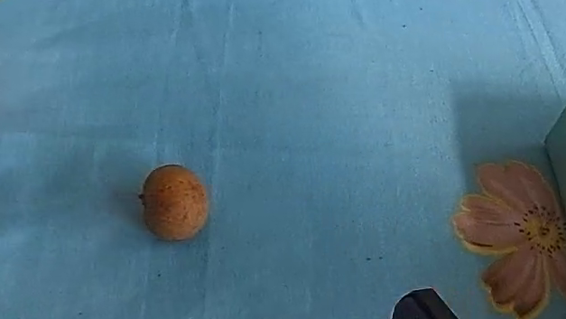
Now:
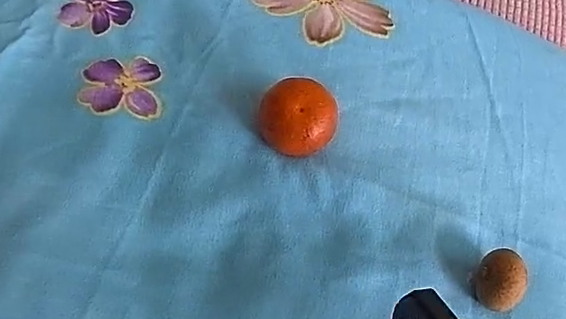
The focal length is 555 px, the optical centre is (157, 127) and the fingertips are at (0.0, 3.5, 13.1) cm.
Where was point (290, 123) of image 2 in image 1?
out of view
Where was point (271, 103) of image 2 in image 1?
out of view
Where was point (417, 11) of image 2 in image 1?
out of view
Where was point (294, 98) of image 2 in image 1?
out of view
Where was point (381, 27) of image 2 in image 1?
out of view
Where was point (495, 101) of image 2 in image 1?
out of view
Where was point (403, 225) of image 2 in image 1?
[57, 168]
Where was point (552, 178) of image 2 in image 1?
[271, 60]
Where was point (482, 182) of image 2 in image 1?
[163, 92]
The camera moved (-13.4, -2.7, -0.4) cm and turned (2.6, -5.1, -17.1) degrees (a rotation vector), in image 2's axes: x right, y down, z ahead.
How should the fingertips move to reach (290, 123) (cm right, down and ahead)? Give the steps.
In image 1: out of view, so can't triangulate
Depth ≈ 23.5 cm
Right of the camera = (x - centre x) * depth / focal length = (290 - 157) * 23.5 / 555 = 5.6 cm
Down from the camera = (y - centre y) * depth / focal length = (123 - 127) * 23.5 / 555 = -0.2 cm
Offset = (right, down, depth) - fingertips = (5.6, -0.2, 23.5) - (0.0, 3.5, 13.1) = (5.6, -3.7, 10.4) cm
Is that point where the fingertips would close? no
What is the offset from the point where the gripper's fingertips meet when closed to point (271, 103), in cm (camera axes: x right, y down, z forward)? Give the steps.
In image 1: out of view, so can't triangulate
Depth ≈ 24.1 cm
Right of the camera = (x - centre x) * depth / focal length = (271 - 157) * 24.1 / 555 = 5.0 cm
Down from the camera = (y - centre y) * depth / focal length = (103 - 127) * 24.1 / 555 = -1.0 cm
Offset = (right, down, depth) - fingertips = (5.0, -1.0, 24.1) - (0.0, 3.5, 13.1) = (5.0, -4.5, 11.0) cm
Is that point where the fingertips would close? no
